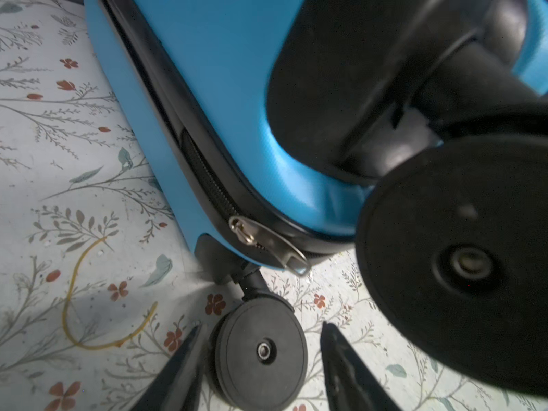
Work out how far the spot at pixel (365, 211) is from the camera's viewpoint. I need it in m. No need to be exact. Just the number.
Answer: 0.07
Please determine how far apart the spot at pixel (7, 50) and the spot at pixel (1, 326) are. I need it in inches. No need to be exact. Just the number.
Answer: 10
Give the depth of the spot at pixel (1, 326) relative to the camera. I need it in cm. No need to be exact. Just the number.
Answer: 12
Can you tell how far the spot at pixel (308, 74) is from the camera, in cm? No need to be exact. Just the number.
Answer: 7
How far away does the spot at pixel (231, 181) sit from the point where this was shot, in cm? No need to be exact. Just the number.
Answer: 10
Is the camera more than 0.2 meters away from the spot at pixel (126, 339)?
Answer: No
